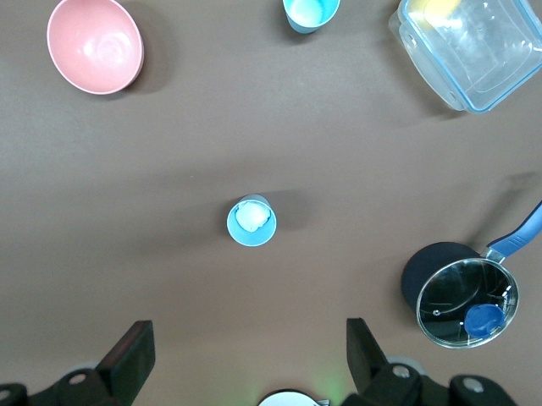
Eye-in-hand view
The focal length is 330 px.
If I drew a straight line from the spot at pixel (x=66, y=342) to the spot at pixel (x=29, y=46), how long would it be?
A. 1818 mm
B. 555 mm
C. 1004 mm
D. 3292 mm

B

Guess how far the spot at pixel (x=312, y=131) is from the lens.
A. 551 mm
B. 284 mm

A

Give me the range from the camera to the spot at pixel (x=82, y=241).
A. 1267 mm
B. 605 mm
C. 2652 mm
D. 289 mm

B

